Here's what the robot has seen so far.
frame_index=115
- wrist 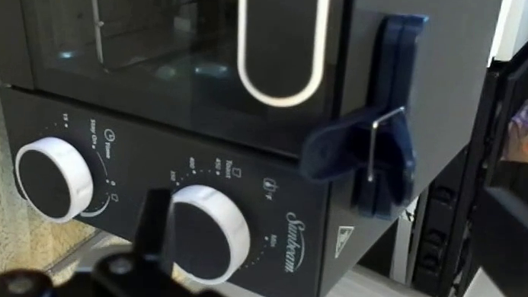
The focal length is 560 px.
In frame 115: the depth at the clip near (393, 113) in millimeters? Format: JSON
{"estimate_mm": 202}
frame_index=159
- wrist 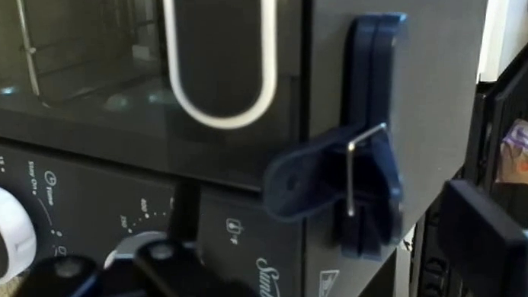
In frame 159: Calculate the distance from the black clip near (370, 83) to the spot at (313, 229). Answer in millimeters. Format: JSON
{"estimate_mm": 49}
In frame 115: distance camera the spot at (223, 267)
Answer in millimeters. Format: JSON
{"estimate_mm": 227}
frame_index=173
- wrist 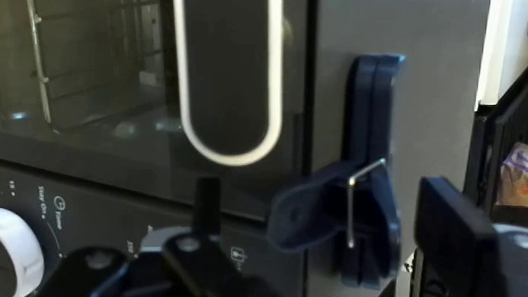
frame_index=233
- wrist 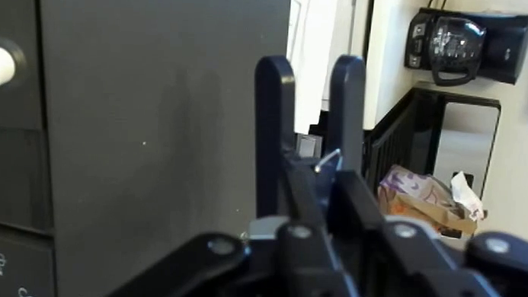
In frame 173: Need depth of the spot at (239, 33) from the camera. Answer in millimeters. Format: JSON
{"estimate_mm": 122}
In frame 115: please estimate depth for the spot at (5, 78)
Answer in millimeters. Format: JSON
{"estimate_mm": 272}
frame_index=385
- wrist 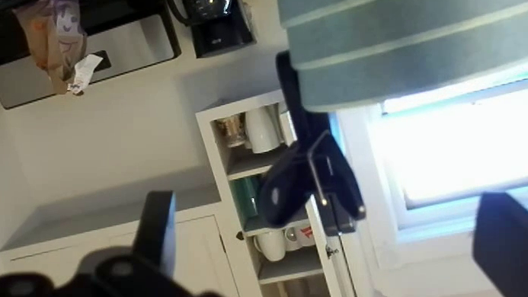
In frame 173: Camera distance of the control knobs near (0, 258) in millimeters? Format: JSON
{"estimate_mm": 224}
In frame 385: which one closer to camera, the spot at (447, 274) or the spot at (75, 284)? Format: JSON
{"estimate": "spot at (75, 284)"}
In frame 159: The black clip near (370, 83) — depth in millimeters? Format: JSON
{"estimate_mm": 169}
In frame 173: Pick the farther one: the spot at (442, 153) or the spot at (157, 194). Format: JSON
{"estimate": "spot at (442, 153)"}
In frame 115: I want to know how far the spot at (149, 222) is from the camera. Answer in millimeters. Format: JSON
{"estimate_mm": 132}
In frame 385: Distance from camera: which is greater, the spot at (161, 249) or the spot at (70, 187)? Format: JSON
{"estimate": "spot at (70, 187)"}
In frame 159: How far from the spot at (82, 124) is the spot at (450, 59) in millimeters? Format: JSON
{"estimate_mm": 175}
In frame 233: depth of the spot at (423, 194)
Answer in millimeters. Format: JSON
{"estimate_mm": 1711}
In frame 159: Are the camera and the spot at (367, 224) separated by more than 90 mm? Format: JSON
{"estimate": true}
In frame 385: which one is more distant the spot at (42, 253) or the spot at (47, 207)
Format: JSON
{"estimate": "spot at (47, 207)"}
